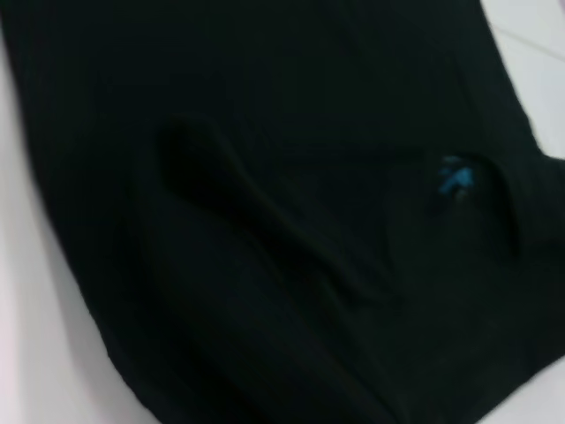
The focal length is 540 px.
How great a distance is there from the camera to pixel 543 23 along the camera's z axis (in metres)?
0.739

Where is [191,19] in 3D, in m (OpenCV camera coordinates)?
(-0.045, -0.103, 0.285)

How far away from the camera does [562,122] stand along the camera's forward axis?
65.0 cm

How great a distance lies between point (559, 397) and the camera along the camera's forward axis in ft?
1.328

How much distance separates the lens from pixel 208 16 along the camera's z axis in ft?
0.965

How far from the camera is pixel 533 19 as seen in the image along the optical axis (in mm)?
714

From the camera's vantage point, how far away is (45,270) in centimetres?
21.0

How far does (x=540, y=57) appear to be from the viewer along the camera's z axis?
2.216 ft

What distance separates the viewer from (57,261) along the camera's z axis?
0.214 m

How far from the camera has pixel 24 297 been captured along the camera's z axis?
0.661ft
